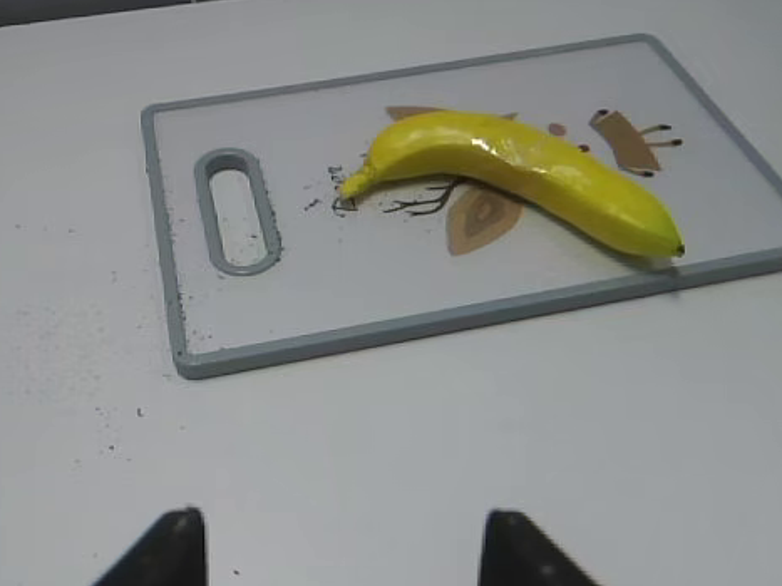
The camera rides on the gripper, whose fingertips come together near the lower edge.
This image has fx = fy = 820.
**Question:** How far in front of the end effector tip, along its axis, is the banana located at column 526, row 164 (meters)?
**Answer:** The banana located at column 526, row 164 is 0.346 meters ahead.

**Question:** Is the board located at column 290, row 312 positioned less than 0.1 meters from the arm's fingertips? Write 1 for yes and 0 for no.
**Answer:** 0

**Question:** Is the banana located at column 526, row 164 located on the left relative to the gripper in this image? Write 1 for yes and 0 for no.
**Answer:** 0

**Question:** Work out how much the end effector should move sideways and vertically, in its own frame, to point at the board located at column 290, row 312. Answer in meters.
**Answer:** The gripper should go 0.023 meters left and 0.053 meters down.

